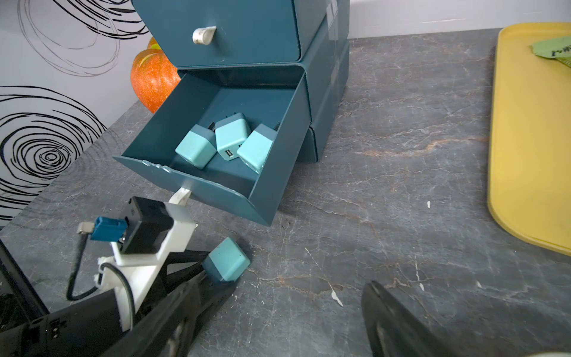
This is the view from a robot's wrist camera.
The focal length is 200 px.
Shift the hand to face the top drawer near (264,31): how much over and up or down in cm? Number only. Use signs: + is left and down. (1.5, -11.8)
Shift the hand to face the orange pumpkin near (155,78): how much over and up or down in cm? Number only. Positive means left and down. (24.1, -7.6)
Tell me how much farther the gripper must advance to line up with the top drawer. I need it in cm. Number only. 15.6
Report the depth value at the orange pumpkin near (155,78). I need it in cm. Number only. 38.2
